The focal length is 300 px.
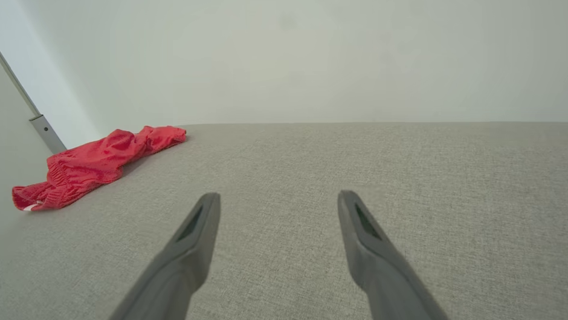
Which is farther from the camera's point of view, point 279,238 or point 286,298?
point 279,238

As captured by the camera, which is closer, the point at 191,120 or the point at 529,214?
the point at 529,214

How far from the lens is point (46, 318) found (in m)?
0.24

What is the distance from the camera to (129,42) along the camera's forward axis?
0.79 meters

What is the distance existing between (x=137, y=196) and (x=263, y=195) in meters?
0.17

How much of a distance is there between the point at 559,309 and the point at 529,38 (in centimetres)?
41.6

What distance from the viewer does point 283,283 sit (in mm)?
200

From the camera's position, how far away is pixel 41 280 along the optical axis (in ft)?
0.92

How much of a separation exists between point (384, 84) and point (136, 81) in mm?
674

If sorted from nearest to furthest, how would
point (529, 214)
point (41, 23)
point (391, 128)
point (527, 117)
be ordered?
point (529, 214) < point (391, 128) < point (527, 117) < point (41, 23)

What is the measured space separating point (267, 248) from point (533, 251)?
181 mm

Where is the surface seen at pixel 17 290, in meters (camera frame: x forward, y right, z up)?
(0.279, -0.272, -0.131)

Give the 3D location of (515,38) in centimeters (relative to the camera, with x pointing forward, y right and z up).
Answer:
(42.0, 32.7, 17.2)

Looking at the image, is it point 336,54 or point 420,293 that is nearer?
point 420,293

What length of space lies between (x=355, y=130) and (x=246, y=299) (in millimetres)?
268

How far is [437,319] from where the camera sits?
6.0 centimetres

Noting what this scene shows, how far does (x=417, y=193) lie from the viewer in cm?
24.3

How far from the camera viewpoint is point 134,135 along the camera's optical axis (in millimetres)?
475

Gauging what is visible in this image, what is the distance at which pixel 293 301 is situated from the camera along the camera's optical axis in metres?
0.19

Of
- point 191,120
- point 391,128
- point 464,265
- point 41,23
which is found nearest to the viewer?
point 464,265

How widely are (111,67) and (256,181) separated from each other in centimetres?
77.4

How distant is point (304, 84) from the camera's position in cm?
61.1

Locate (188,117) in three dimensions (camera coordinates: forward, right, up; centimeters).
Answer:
(81.7, -25.9, 11.4)
